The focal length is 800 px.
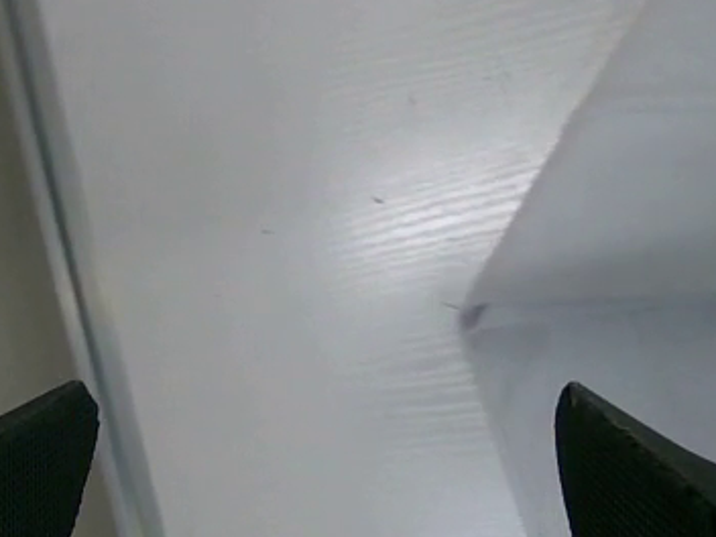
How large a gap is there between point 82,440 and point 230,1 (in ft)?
0.87

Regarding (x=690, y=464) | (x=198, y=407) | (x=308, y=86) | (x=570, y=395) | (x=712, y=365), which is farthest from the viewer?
(x=198, y=407)

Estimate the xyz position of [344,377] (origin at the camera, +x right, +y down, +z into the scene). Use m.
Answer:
(-0.006, 0.049, 0.356)

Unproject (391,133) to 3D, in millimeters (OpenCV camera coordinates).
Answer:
(14, -56, 338)

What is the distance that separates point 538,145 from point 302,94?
0.10m

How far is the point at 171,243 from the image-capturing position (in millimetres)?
380

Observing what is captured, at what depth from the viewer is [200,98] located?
368 millimetres

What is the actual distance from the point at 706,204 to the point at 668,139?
1.11 inches

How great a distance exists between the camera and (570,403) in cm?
13.6

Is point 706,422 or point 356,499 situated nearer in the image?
point 706,422

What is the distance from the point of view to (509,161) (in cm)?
32.2

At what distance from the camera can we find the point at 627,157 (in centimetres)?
30.7

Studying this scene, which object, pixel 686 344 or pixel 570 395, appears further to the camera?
pixel 686 344

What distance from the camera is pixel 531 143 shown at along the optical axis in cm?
31.9

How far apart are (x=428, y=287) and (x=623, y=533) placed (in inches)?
9.20

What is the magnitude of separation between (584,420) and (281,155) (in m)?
0.25

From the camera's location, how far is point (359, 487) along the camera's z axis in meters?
0.36

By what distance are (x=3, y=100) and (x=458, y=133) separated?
25.8 cm

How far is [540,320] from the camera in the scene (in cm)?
32.4

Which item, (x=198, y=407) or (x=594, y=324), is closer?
(x=594, y=324)

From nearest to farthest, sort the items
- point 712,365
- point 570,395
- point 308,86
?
point 570,395 < point 712,365 < point 308,86

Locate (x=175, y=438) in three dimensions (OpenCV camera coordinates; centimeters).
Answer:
(-9.0, 8.4, 39.0)

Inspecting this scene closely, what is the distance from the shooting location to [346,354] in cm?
35.5
